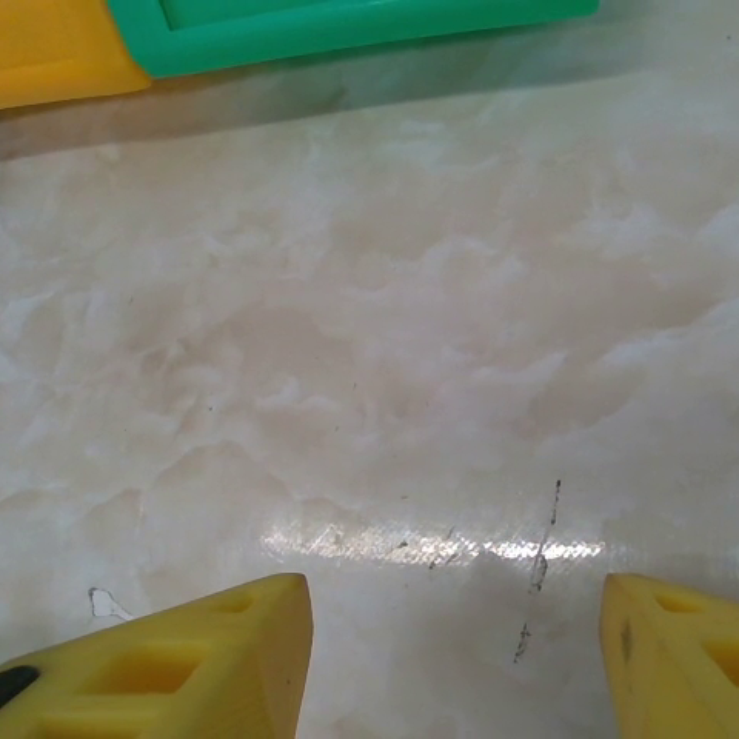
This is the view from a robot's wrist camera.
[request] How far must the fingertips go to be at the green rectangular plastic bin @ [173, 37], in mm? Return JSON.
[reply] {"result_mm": 152}
